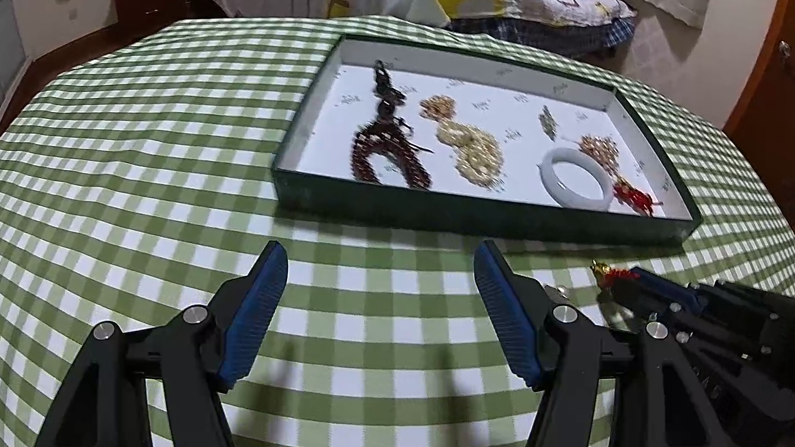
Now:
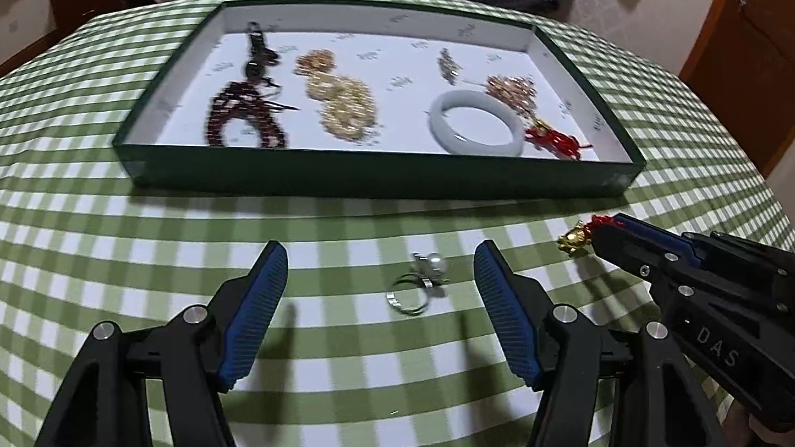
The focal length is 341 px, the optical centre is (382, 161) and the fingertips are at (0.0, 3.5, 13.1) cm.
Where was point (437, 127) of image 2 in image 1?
[548, 180]
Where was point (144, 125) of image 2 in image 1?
[292, 150]
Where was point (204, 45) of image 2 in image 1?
[329, 75]
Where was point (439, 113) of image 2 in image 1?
[549, 168]
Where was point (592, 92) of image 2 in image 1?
[661, 153]
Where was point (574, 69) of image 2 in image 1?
[647, 131]
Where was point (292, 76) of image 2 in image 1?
[421, 119]
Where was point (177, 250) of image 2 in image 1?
[337, 274]
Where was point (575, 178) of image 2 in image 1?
[648, 230]
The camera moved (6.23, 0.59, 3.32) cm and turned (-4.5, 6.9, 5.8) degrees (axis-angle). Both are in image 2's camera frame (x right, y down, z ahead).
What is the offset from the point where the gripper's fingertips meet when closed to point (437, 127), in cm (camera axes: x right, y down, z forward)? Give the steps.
Match in image 1: (548, 180)
Lens distortion: too large to triangulate
Estimated depth ≈ 21.7 cm
Right of the camera = (x - centre x) · depth / focal length = (437 - 382) · 21.7 / 341 = 3.5 cm
Down from the camera = (y - centre y) · depth / focal length = (127 - 161) · 21.7 / 341 = -2.2 cm
Offset = (right, down, depth) - fingertips = (3.5, -2.2, 21.7) - (0.0, 3.5, 13.1) = (3.5, -5.7, 8.6) cm
Would the fingertips close on that exact spot? no
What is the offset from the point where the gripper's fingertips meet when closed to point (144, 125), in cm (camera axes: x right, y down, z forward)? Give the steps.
Match in image 1: (292, 150)
Lens distortion: too large to triangulate
Estimated depth ≈ 17.3 cm
Right of the camera ≈ -14.8 cm
Down from the camera ≈ -2.3 cm
Offset = (right, down, depth) - fingertips = (-14.8, -2.3, 17.3) - (0.0, 3.5, 13.1) = (-14.8, -5.8, 4.2) cm
Would the fingertips close on that exact spot? no
